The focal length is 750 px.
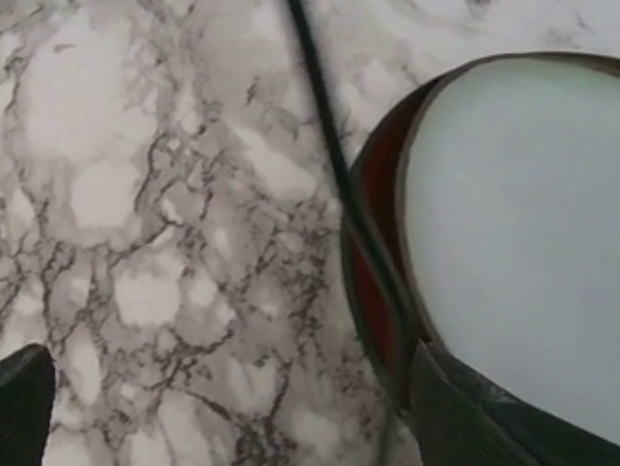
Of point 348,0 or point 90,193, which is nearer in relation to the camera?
point 90,193

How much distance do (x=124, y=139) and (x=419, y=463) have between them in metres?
0.154

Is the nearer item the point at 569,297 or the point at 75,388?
the point at 75,388

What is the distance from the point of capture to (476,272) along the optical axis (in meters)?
0.238

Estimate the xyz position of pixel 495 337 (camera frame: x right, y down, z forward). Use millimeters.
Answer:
(55, 31, 225)

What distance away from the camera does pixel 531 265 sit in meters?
0.244

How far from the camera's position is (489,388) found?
122 millimetres

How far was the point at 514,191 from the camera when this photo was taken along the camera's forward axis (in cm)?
26.1

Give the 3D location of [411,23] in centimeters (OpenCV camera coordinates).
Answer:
(4.4, -9.2, 34.2)

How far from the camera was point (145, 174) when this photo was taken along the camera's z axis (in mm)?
267

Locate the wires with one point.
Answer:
[307,48]

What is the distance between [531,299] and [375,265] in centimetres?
5.1

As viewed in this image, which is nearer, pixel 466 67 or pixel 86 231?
pixel 86 231

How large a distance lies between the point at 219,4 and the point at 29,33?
0.082 meters

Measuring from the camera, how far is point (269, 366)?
0.231 m

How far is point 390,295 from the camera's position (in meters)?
0.224

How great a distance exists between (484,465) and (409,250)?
12.9cm

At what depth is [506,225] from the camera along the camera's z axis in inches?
9.91
